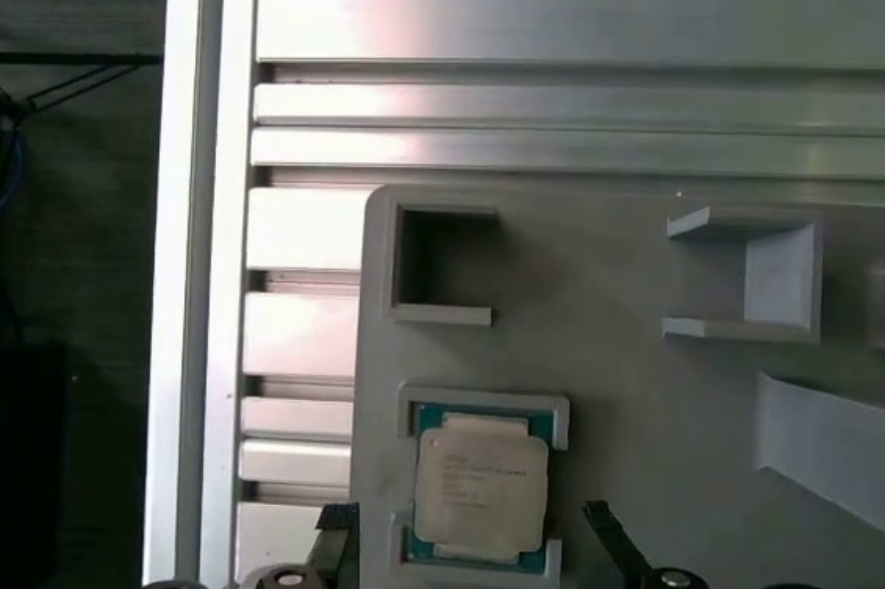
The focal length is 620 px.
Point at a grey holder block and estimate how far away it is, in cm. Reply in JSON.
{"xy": [781, 246], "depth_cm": 19.1}
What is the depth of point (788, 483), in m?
0.212
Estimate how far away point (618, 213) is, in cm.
21.9
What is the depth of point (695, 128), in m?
0.225
